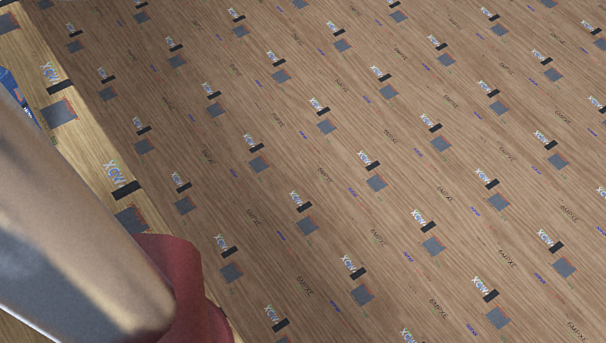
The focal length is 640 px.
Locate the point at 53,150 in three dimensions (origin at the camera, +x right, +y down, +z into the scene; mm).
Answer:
(-117, -10, 298)

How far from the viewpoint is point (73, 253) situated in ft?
1.024

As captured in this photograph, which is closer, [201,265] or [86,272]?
[86,272]

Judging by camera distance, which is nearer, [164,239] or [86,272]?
[86,272]

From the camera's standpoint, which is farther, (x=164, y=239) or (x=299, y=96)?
(x=299, y=96)

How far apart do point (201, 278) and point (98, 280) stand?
15.7cm

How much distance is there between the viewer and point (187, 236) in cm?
134.3

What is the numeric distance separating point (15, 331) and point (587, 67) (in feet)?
4.930

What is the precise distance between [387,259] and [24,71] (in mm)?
820

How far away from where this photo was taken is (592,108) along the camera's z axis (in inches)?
61.19

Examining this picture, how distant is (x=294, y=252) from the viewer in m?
1.327

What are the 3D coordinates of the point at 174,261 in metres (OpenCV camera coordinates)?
(-0.095, 0.066, 0.465)

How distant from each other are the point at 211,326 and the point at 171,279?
0.357ft

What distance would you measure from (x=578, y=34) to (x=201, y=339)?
155.9 cm

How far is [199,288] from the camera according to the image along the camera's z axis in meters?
0.478

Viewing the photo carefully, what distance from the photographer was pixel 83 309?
34.4cm

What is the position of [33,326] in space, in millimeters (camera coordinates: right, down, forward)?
(-152, 87, 359)

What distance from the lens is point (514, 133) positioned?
4.946 ft

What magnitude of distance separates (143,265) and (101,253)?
57 millimetres

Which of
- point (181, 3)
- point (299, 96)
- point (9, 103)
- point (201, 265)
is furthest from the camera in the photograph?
point (181, 3)

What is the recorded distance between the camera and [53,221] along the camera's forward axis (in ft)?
0.954

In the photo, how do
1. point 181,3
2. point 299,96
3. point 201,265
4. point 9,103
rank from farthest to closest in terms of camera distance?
point 181,3, point 299,96, point 201,265, point 9,103

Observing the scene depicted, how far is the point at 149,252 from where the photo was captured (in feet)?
1.506
